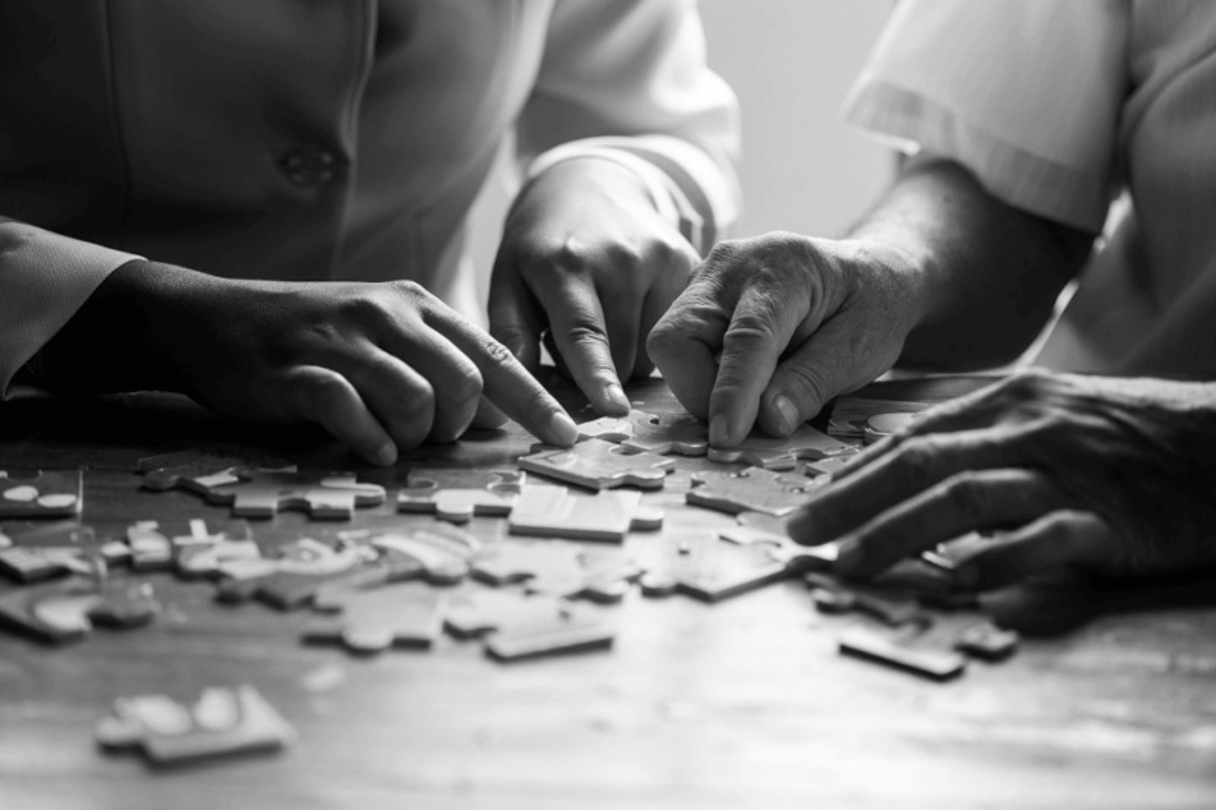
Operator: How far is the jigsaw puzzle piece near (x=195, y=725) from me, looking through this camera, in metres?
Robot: 0.581 metres, roughly.
